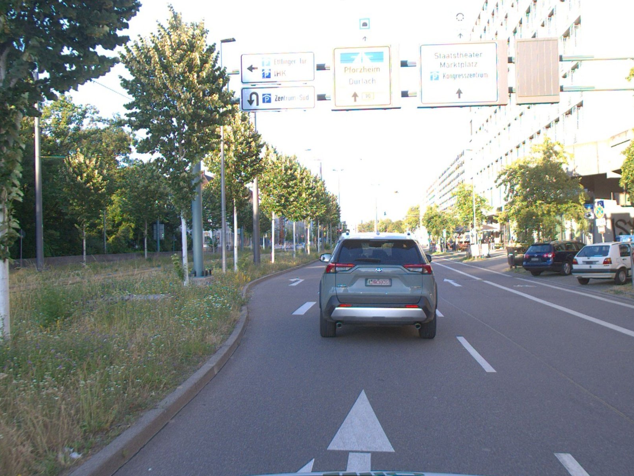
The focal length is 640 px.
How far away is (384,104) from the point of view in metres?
19.9

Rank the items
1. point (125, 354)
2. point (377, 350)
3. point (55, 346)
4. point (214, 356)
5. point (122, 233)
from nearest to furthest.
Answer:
point (55, 346)
point (125, 354)
point (214, 356)
point (377, 350)
point (122, 233)

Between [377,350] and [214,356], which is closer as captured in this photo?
[214,356]

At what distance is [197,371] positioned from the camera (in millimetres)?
7257

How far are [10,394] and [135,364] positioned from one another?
1242 mm

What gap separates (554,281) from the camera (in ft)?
84.2

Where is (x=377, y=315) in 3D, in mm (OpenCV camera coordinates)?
(828, 1016, 8800)

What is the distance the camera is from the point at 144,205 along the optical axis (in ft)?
157

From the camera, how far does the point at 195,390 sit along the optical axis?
20.8ft

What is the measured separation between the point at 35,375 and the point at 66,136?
182 feet

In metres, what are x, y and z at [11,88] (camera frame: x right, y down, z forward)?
(-3.52, -1.64, 7.49)

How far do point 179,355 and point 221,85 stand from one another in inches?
448

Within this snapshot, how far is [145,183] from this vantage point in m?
49.1

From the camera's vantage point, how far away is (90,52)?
26.5ft

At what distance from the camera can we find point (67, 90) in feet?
26.4

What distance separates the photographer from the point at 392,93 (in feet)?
65.3

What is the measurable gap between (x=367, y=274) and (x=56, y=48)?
481cm

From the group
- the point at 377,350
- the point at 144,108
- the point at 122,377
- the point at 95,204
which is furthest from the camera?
the point at 95,204

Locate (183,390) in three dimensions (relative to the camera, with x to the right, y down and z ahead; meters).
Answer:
(-1.25, 1.36, 6.04)

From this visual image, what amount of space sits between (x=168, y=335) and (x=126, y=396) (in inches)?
131

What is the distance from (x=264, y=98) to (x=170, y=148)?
4236 millimetres

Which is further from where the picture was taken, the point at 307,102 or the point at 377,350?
the point at 307,102

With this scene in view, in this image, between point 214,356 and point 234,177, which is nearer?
point 214,356
